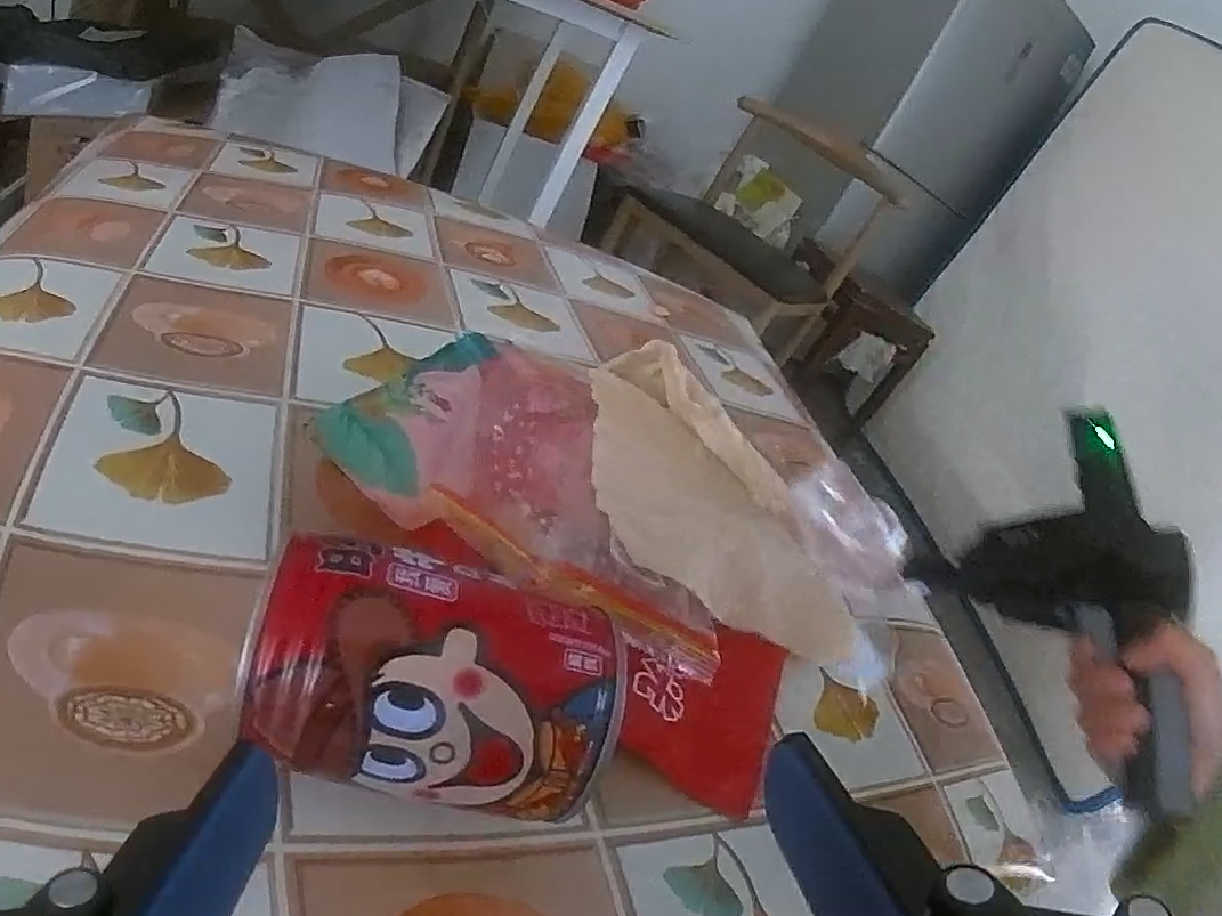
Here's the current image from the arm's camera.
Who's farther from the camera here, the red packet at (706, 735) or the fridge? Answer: The fridge
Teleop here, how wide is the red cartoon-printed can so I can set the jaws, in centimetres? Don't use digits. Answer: Six centimetres
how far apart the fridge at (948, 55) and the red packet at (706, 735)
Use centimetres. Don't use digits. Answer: Two hundred thirteen centimetres
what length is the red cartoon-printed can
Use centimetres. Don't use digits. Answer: Nine centimetres
